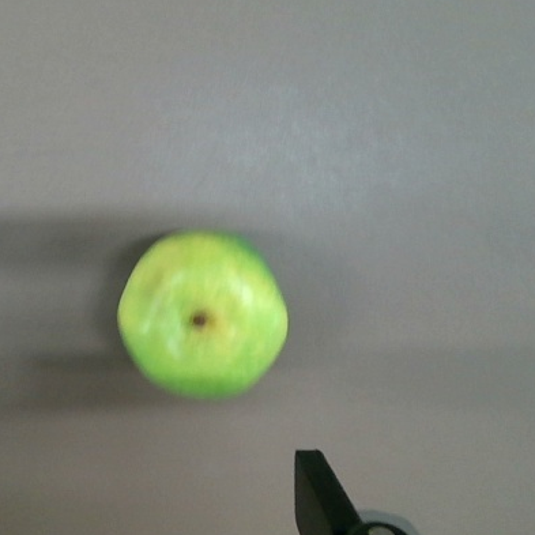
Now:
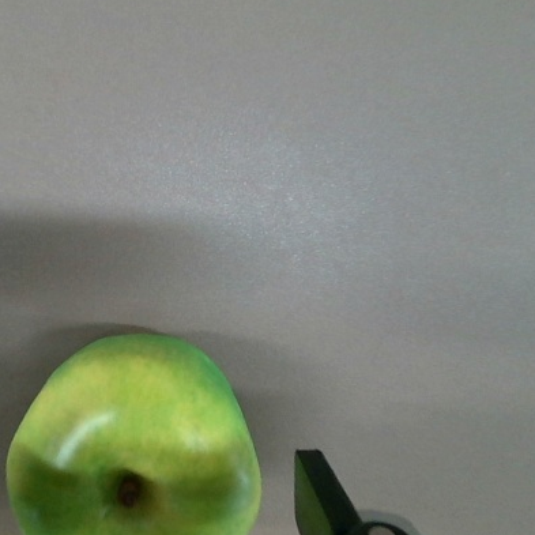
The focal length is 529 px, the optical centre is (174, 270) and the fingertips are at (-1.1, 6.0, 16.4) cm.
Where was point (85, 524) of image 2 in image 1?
[175, 338]
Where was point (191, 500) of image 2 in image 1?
[239, 321]
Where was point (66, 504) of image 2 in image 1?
[162, 326]
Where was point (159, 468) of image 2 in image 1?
[217, 301]
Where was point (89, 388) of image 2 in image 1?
[168, 254]
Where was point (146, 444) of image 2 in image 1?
[207, 286]
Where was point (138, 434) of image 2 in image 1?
[202, 280]
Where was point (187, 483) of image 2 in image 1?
[236, 310]
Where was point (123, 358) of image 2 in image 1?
[188, 235]
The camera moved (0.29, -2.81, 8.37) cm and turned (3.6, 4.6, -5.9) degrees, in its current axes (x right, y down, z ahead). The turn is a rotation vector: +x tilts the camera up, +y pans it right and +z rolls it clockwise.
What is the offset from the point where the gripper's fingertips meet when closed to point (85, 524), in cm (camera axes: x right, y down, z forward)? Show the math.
In image 1: (175, 338)
Lens distortion: small
Corrected for the turn = (175, 338) rotated by (-3.6, -4.6, 5.9) degrees = (123, 370)
Parallax in y = 370 - 524 = -154 px
Pixels from centre = 370 - 270 = 100 px
Depth = (focal length * move down - pixels from centre * move ahead) / parallax = (529 * (-2.81) - 100 * 8.37) / (-154) = (-1486.49 - 837) / (-154) = -2323.49 / (-154) = 15.1 cm
Right of the camera = (x - centre x) * depth / focal length = (85 - 174) * 15.1 / 529 = -2.5 cm
Down from the camera = (y - centre y) * depth / focal length = (524 - 270) * 15.1 / 529 = 7.3 cm
From the fingertips = (right, down, depth) - fingertips = (-2.5, 7.3, 15.1) - (-1.1, 6.0, 16.4) = (-1.4, 1.3, -1.3) cm
Between the fingers? maybe
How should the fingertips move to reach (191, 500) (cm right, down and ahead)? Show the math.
In image 1: (239, 321)
Lens distortion: small
Corrected for the turn = (239, 321) rotated by (-3.6, -4.6, 5.9) degrees = (189, 359)
Parallax in y = 359 - 500 = -141 px
Pixels from centre = 359 - 270 = 89 px
Depth = (focal length * move down - pixels from centre * move ahead) / parallax = (529 * (-2.81) - 89 * 8.37) / (-141) = (-1486.49 - 744.93) / (-141) = -2231.42 / (-141) = 15.8 cm
Right of the camera = (x - centre x) * depth / focal length = (191 - 174) * 15.8 / 529 = 0.5 cm
Down from the camera = (y - centre y) * depth / focal length = (500 - 270) * 15.8 / 529 = 6.9 cm
From the fingertips = (right, down, depth) - fingertips = (0.5, 6.9, 15.8) - (-1.1, 6.0, 16.4) = (1.6, 0.9, -0.6) cm
Between the fingers? yes
